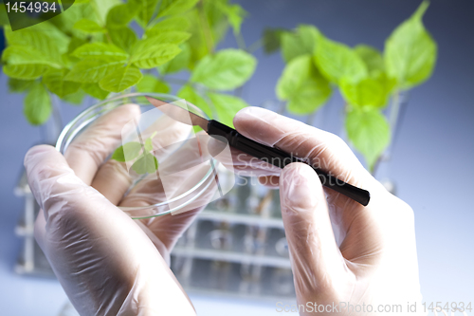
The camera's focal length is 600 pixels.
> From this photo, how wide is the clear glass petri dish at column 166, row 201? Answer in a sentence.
Width-wise, the clear glass petri dish at column 166, row 201 comes in at 89 millimeters.
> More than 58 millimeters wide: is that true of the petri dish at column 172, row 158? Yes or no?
Yes
